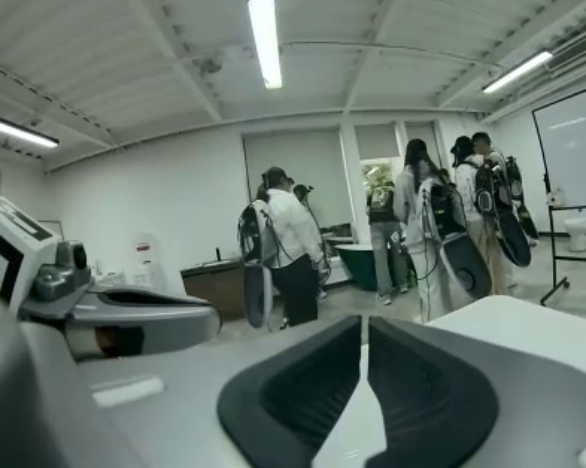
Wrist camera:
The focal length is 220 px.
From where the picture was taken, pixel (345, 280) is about 3.31 meters away.
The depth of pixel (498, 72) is 1.71 meters.
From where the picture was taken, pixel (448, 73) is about 2.15 meters away.
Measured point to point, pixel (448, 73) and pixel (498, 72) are 0.74 meters apart.
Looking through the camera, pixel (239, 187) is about 3.29 meters away.
